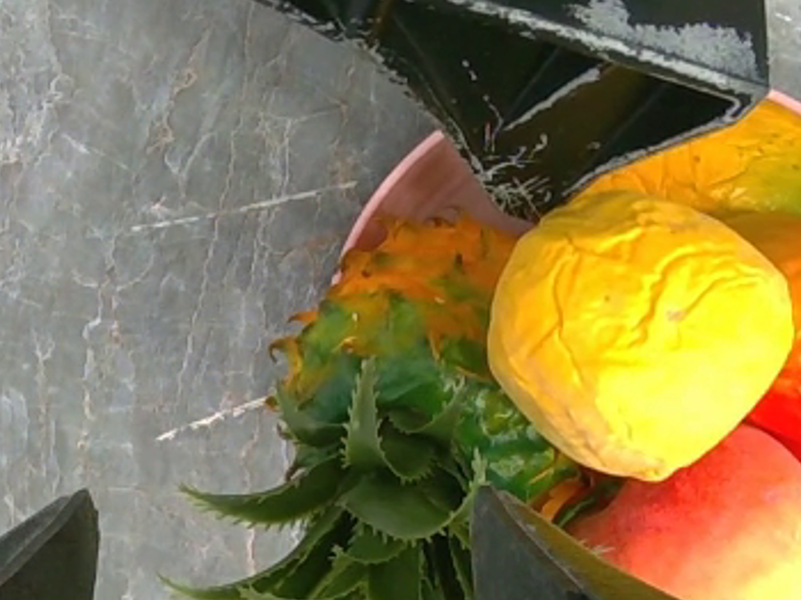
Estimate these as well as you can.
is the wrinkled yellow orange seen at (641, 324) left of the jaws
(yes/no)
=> No.
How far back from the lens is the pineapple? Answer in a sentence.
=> Its depth is about 23.1 cm.
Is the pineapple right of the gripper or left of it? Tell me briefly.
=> Hmm, right.
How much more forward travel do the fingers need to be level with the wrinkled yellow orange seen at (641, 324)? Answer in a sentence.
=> I'd say 3.9 cm.
